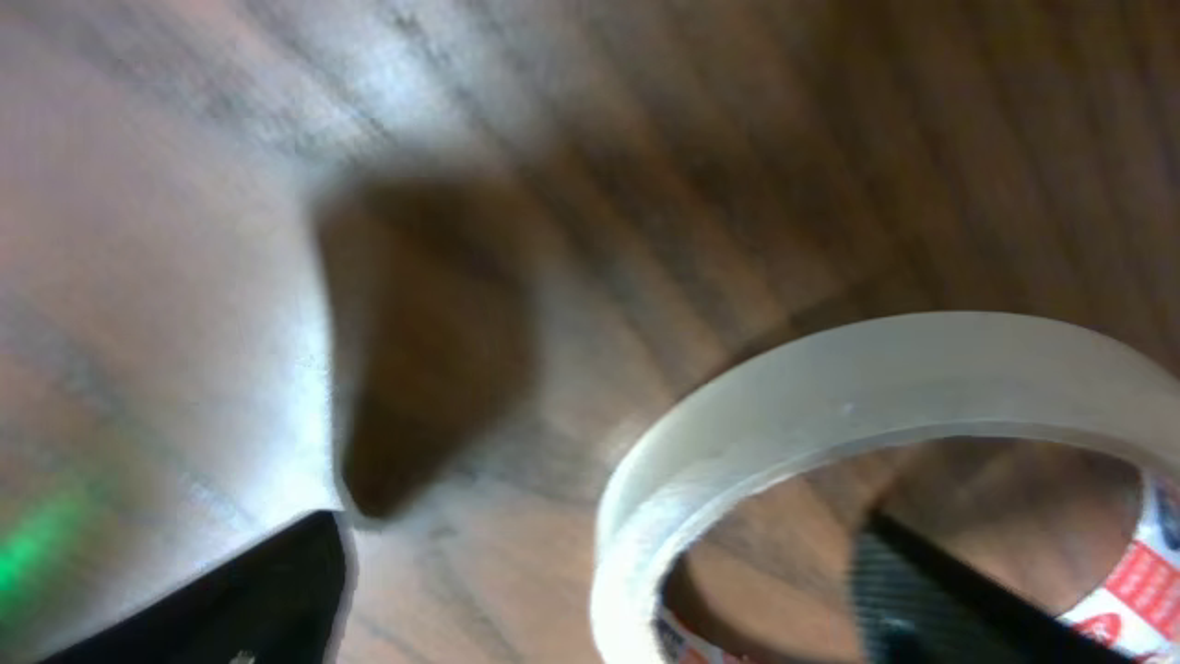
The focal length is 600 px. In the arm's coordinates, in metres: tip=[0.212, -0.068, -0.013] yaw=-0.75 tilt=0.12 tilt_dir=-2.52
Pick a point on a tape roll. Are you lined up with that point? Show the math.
Tape roll: at (908, 379)
Spot straight below the gripper: (588, 545)
Offset right in the picture ≈ 0.037 m
Offset up in the picture ≈ 0.040 m
Picture right, in the arm's axes = (cos(yaw), sin(yaw)) = (cos(-0.75), sin(-0.75)) = (0.732, -0.682)
Picture up, in the arm's axes = (-sin(yaw), cos(yaw)) = (0.682, 0.732)
Move = offset right × picture right + offset up × picture up = 0.037 × (0.732, -0.682) + 0.040 × (0.682, 0.732) = (0.054, 0.004) m
Goal = tip + move = (0.212, -0.068) + (0.054, 0.004) = (0.266, -0.064) m
Distance to move = √(0.054² + 0.004²) = 0.054 m
Lined up (within 0.02 m)? 0.054 ≥ 0.02, so no
